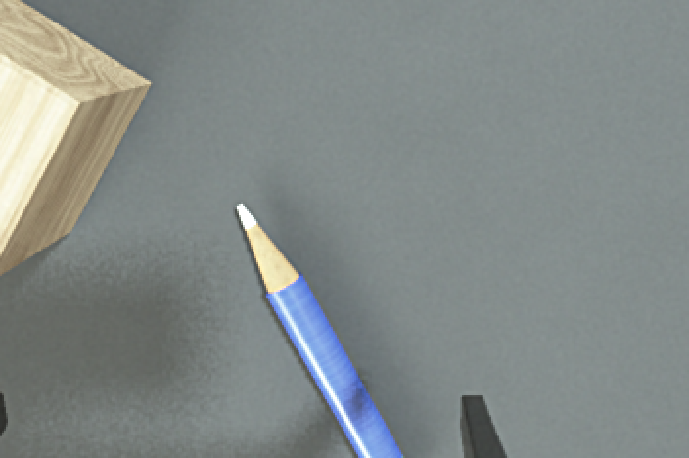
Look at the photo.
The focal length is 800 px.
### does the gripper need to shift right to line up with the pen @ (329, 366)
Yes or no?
Yes.

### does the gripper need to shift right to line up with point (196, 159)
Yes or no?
No.

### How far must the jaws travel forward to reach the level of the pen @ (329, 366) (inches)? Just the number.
2.3

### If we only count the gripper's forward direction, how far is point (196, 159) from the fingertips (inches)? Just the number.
2.9

